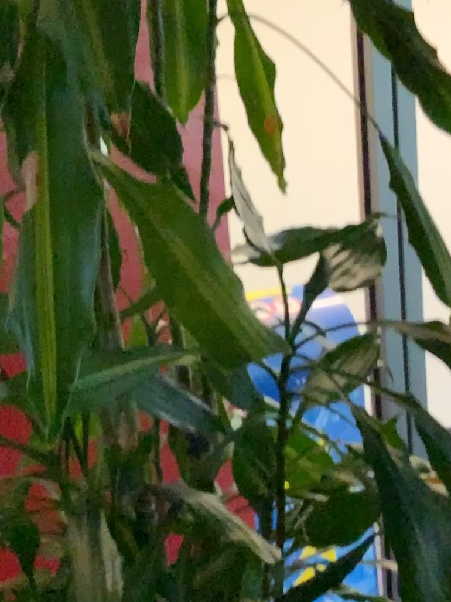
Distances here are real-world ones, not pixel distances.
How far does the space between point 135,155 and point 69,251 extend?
32cm

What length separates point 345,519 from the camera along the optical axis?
986 mm

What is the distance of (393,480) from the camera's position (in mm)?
779

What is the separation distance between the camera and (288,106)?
12.8 ft

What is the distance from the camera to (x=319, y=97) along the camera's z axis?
12.8 feet

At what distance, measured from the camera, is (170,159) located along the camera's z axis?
0.82 metres

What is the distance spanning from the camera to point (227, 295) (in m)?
0.68

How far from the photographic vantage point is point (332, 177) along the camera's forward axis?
13.1ft

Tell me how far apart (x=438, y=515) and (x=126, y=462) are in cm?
29

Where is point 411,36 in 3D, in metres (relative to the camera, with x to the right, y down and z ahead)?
(0.20, -0.29, 1.04)

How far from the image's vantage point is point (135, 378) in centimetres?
83

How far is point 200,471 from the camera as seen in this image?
3.51 feet

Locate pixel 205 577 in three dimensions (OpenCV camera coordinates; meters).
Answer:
(-0.02, 0.29, 0.97)

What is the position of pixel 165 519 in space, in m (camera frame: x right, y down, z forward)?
(-0.06, 0.22, 0.94)
